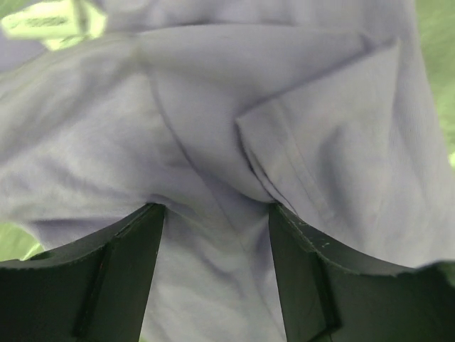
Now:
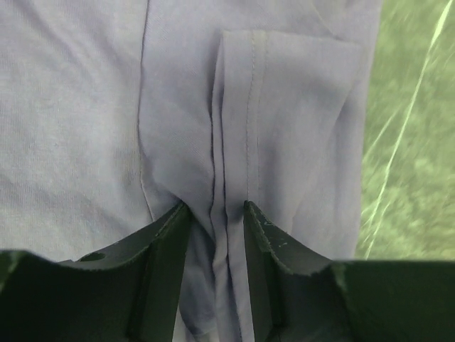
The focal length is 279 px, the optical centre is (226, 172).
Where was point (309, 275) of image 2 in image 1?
on the gripper
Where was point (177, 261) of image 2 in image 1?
on the gripper
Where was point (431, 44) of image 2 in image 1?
out of view
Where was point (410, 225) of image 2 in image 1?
out of view
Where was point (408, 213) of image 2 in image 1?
out of view
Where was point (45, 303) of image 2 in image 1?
on the gripper
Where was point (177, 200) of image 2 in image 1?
moved
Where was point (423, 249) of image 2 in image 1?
out of view
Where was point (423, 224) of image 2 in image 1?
out of view
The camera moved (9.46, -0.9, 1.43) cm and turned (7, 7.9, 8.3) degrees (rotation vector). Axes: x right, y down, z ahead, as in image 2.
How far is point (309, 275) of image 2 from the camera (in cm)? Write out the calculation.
In image 1: it moves with the camera, so can't triangulate
Estimated depth ≈ 4.2 cm
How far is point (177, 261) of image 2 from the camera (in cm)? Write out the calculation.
In image 1: it moves with the camera, so can't triangulate
Estimated depth ≈ 11.8 cm
